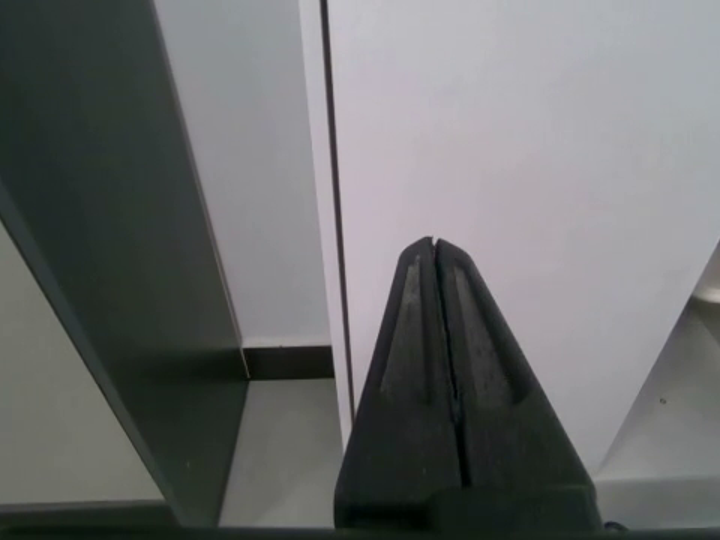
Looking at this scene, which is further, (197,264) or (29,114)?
(197,264)

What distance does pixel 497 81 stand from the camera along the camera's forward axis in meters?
0.21

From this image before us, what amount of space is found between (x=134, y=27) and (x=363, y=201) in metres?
0.25

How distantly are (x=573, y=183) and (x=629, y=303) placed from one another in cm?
9.9

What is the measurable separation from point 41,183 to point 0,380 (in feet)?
0.49

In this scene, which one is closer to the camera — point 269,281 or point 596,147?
point 596,147

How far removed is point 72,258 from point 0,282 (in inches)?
1.45

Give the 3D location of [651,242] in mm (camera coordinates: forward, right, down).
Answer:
(262, 163, -16)

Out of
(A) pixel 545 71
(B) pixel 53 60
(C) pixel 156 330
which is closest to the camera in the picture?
(A) pixel 545 71

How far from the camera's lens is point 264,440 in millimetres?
606

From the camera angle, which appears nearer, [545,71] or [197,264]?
[545,71]

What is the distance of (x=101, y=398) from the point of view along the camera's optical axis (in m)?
0.35

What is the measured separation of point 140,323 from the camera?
0.38 meters

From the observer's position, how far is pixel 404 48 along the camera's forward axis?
0.21 meters

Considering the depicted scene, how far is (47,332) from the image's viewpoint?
1.020 feet

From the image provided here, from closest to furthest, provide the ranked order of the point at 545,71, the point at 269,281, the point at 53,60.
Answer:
the point at 545,71
the point at 53,60
the point at 269,281

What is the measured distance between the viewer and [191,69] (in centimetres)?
43.6

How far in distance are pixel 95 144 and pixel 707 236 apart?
1.222 feet

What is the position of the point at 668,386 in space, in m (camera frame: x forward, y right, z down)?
(0.486, 0.322, 0.122)

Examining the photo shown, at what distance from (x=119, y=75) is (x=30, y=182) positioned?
124 mm

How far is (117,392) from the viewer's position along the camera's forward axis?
349 mm

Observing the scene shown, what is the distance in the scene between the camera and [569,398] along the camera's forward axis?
35.0 centimetres

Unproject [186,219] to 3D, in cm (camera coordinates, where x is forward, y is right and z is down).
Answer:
(47.1, -16.1, -4.7)
